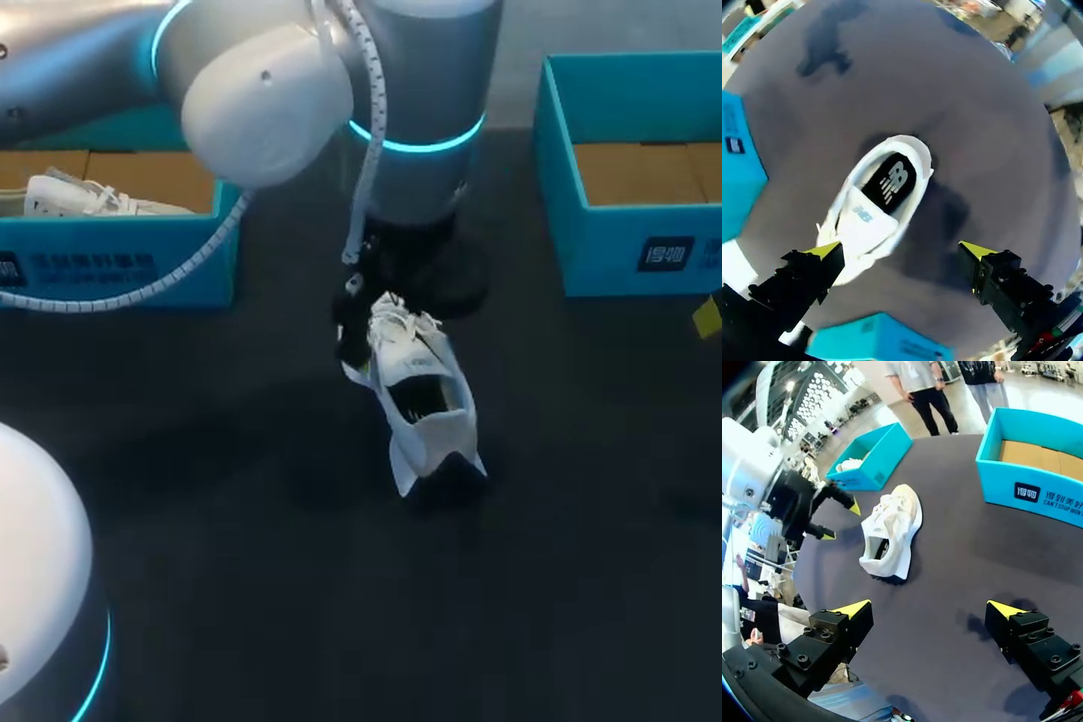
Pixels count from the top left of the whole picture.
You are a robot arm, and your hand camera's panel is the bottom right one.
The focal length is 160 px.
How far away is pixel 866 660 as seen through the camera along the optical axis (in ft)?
1.235

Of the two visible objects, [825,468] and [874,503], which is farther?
[825,468]

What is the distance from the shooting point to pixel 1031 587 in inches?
9.08

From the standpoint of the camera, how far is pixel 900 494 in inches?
17.28

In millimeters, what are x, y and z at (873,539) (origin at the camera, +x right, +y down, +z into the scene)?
(-77, -7, 413)

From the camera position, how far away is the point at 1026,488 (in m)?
0.228

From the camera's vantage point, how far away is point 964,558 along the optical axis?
0.339 m

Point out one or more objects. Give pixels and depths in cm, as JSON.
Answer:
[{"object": "shoe", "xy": [892, 529], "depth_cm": 37.1}]

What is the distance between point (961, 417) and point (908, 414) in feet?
5.458

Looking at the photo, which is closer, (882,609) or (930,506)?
(882,609)

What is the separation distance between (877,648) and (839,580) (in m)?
0.296

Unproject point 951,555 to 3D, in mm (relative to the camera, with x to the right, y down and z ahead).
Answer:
(115, 33, 358)

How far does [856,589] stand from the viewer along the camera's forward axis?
48.9 cm

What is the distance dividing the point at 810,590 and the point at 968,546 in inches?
28.98

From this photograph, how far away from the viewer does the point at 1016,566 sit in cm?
26.5

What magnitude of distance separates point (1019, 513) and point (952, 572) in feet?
0.720

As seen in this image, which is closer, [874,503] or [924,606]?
[924,606]

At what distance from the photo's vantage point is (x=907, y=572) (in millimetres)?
406
